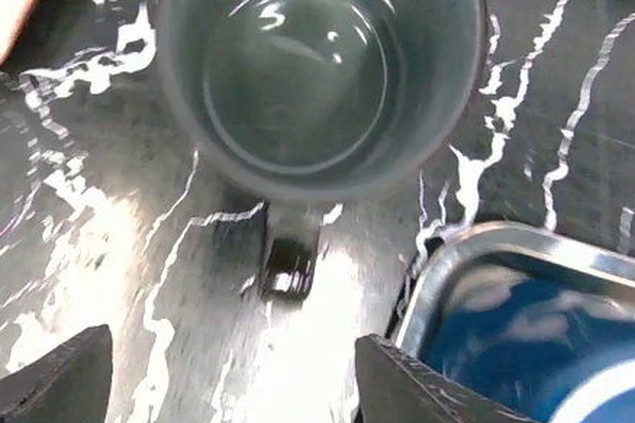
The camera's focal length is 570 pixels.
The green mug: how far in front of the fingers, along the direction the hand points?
79 mm
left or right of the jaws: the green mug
Right
